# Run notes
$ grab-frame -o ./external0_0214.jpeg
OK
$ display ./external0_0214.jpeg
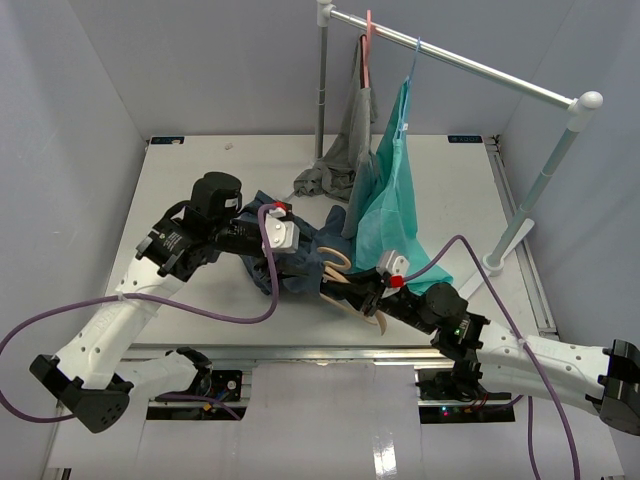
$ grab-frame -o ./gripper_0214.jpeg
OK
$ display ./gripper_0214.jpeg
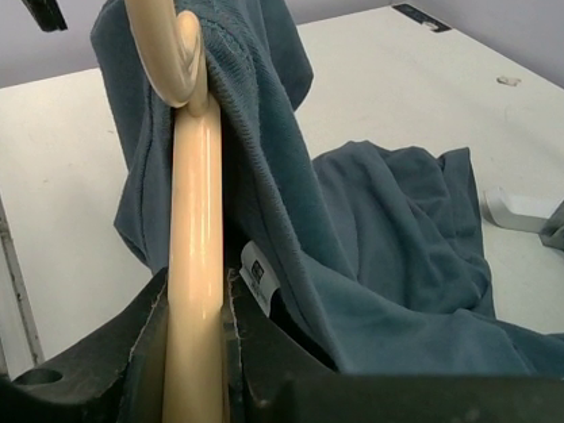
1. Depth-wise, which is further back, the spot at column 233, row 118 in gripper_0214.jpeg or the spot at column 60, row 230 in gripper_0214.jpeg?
The spot at column 60, row 230 in gripper_0214.jpeg.
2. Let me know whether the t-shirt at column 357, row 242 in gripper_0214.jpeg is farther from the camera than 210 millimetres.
Yes.
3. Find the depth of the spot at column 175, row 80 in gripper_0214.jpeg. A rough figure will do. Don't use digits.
One hundred eleven millimetres.
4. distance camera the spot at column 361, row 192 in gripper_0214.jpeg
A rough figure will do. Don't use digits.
Five hundred millimetres.
